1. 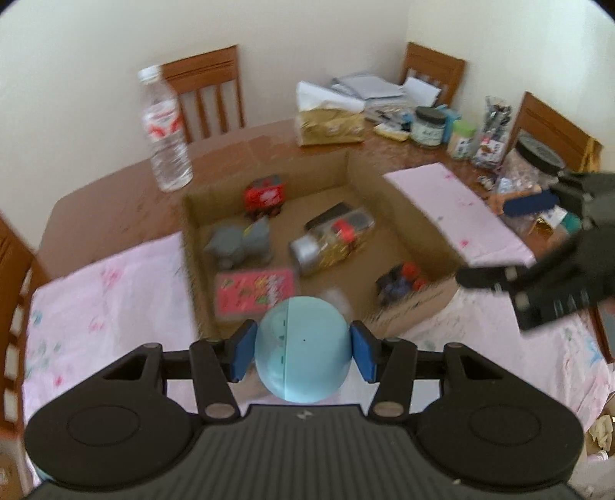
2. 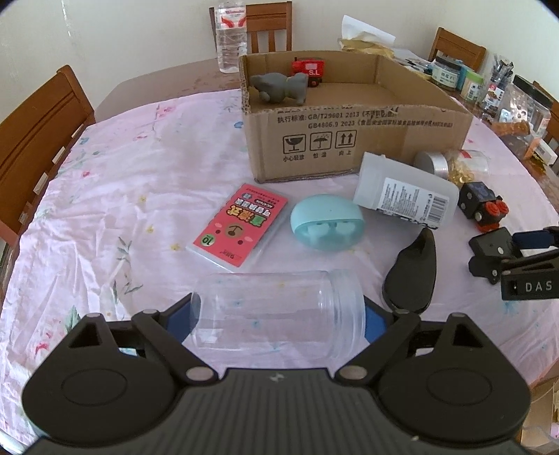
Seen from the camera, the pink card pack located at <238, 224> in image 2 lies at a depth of 0.206 m.
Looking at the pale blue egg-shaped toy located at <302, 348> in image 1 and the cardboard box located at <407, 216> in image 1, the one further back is the cardboard box.
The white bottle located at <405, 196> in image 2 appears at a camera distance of 0.174 m.
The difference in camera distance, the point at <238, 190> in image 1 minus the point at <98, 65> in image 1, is -0.334 m.
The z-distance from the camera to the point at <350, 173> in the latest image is 0.254 m.
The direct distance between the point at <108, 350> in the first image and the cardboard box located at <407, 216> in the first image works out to 0.382 m.
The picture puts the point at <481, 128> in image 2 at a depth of 0.346 m.
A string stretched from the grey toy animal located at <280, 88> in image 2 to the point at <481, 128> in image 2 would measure 0.386 m.
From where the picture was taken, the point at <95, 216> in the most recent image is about 0.224 m away.
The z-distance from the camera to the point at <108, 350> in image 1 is 0.261 m.
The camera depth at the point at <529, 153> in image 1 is 0.294 m.
